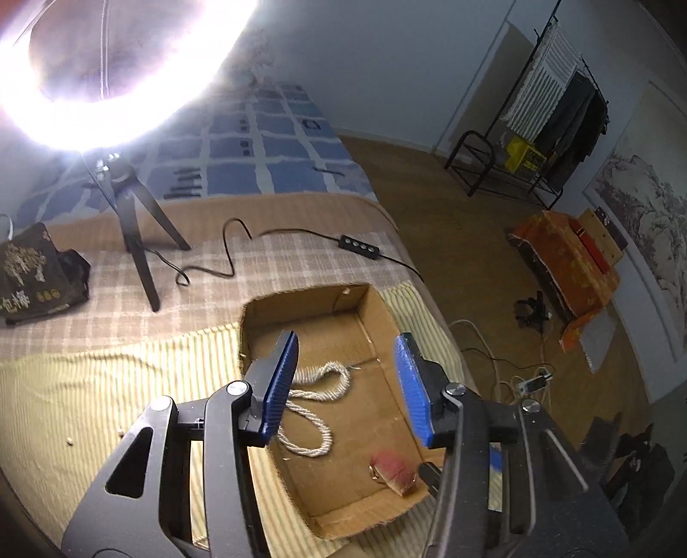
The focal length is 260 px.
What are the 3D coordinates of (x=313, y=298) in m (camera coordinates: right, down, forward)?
(-0.037, 0.033, 0.316)

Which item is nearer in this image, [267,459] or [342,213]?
[267,459]

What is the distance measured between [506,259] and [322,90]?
141.8cm

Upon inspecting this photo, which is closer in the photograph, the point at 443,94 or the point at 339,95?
the point at 339,95

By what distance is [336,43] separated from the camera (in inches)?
40.92

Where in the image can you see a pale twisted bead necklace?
(327,395)

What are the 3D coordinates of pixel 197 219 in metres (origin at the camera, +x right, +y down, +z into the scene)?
(-0.250, -0.088, 0.396)

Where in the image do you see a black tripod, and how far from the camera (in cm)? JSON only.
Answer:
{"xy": [132, 224], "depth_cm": 22.7}

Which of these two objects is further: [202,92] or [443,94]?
[443,94]

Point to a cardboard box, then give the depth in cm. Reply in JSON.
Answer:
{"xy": [301, 296], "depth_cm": 30.3}

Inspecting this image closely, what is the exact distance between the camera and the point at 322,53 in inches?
42.27

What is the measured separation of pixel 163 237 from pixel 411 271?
0.433 metres

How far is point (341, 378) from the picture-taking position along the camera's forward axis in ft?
0.993

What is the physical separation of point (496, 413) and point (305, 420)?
0.821 ft

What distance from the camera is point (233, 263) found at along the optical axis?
367 millimetres

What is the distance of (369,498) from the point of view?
0.710 feet

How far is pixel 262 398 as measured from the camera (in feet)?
0.216

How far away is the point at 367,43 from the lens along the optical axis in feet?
3.542

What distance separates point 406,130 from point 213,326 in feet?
6.062

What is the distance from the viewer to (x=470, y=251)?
3.886 feet
